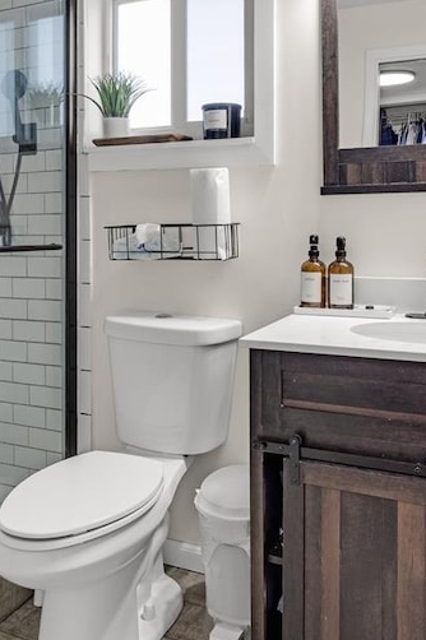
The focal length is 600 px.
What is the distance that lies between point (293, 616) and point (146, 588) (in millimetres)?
600

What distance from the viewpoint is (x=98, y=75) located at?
2.22m

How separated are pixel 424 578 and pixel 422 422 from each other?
32 cm

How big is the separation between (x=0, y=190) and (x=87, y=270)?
1.41 feet

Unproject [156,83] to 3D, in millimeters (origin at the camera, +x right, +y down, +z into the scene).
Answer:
(-212, -879, 2139)

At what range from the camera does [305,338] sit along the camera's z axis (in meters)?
1.45

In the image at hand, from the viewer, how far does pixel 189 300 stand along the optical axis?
2129mm

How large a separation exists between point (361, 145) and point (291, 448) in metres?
0.92

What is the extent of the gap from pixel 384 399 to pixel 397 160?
0.77 m

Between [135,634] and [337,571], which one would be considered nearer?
[337,571]

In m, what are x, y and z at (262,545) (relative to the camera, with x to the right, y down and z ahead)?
(0.12, 0.52, 1.55)

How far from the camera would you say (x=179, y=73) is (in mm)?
2064

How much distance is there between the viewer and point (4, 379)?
225cm

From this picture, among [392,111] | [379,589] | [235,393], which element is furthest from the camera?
[235,393]

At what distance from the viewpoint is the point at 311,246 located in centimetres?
184

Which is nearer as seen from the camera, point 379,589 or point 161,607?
point 379,589

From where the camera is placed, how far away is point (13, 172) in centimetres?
214

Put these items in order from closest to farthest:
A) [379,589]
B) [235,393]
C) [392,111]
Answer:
[379,589] < [392,111] < [235,393]

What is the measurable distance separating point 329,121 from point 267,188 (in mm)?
297

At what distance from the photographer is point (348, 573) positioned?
1.42 meters

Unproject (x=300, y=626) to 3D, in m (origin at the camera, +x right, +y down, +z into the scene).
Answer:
(0.20, 0.68, 1.50)

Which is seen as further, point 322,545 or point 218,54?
point 218,54

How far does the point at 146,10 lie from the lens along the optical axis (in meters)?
2.14
